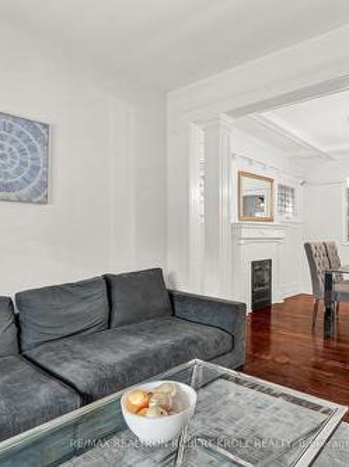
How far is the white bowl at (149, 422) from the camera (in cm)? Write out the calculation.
Opposite edges: (119, 404), (196, 404)
Actual size ≈ 26.7 cm
Apparent size = 196 - 119 = 77 px
Focal length ≈ 320 px
Distance = focal length × actual size / apparent size = 320 × 26.7 / 77 = 111.0 cm
